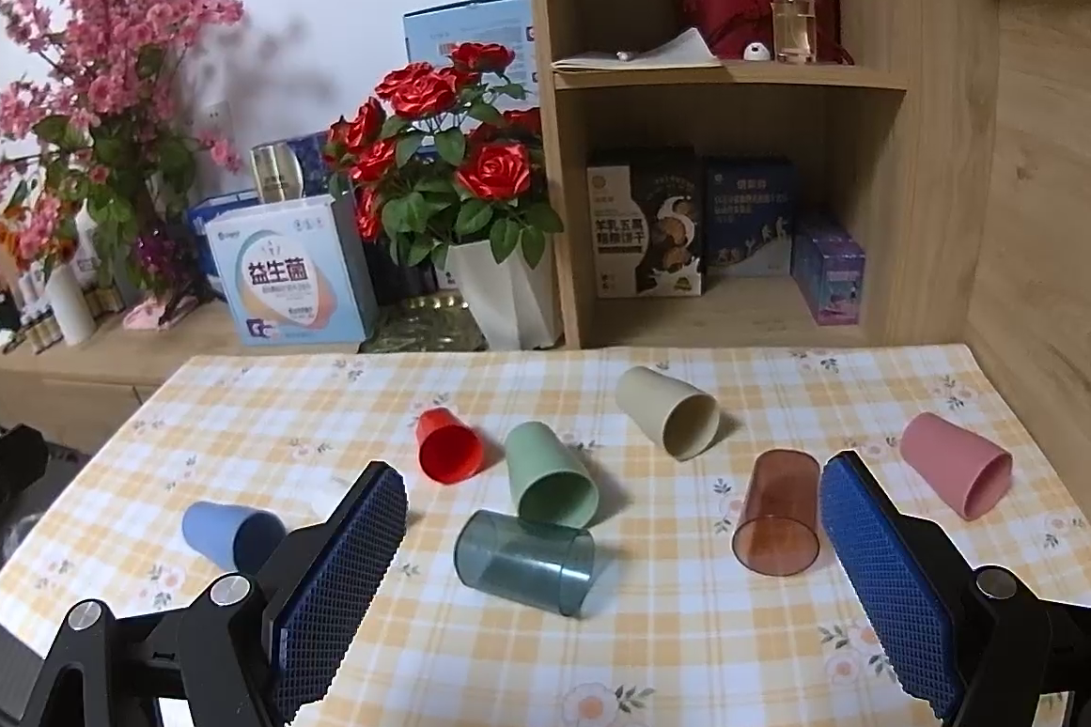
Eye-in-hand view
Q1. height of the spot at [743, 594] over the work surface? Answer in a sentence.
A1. Relative to the work surface, the height of the spot at [743, 594] is 0.0 cm.

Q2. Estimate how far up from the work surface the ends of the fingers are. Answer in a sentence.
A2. The tool tip's height over the work surface is 29.8 cm.

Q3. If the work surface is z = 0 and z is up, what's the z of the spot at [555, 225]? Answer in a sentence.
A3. Relative to the work surface, the height of the spot at [555, 225] is 18.5 cm.

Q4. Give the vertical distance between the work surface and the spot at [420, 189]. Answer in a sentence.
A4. The spot at [420, 189] is 24.8 cm above the work surface.

